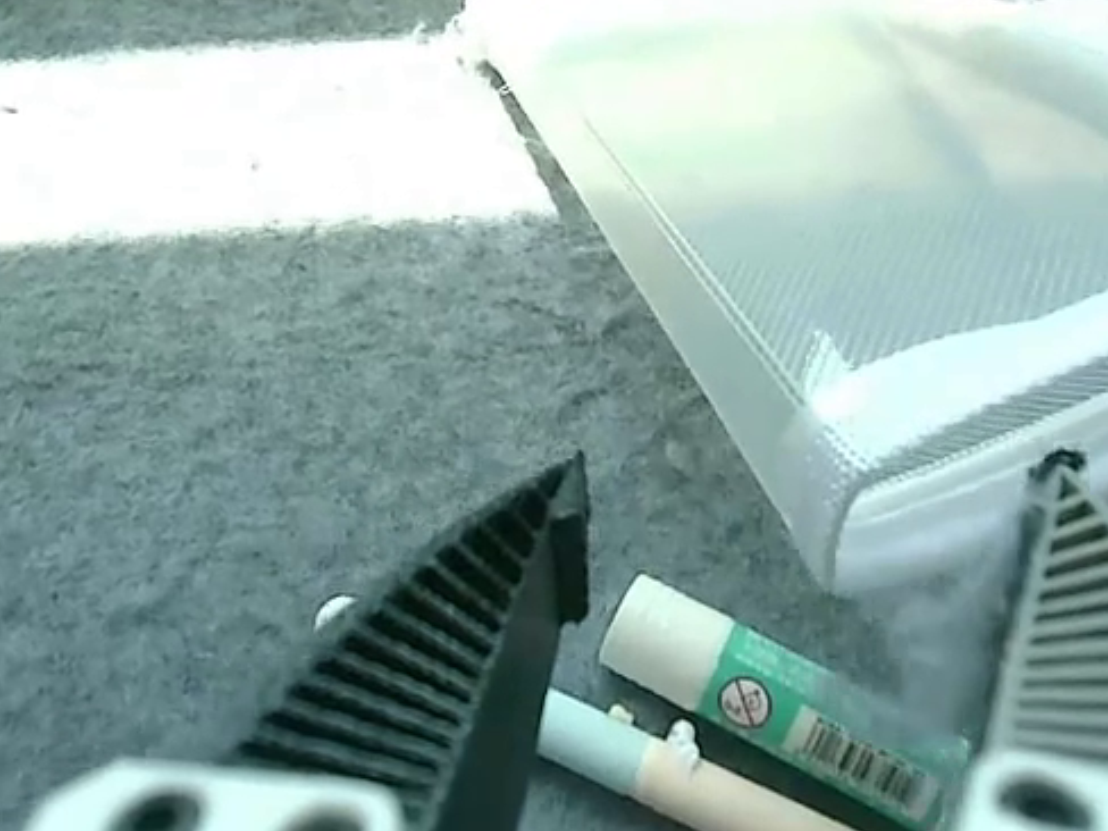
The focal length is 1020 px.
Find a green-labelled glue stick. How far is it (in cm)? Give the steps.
Location: (666, 643)
Opposite edges: (767, 750), (812, 663)
Size in the image = sqrt((812 - 767)^2 + (750 - 663)^2) = 98 px
Real size ≈ 1.8 cm
Distance from the camera = focal length * real size / size in the image = 1020 * 1.8 / 98 = 18.7 cm
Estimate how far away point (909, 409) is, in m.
0.134
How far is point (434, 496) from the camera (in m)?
0.229
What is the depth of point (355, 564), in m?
0.220
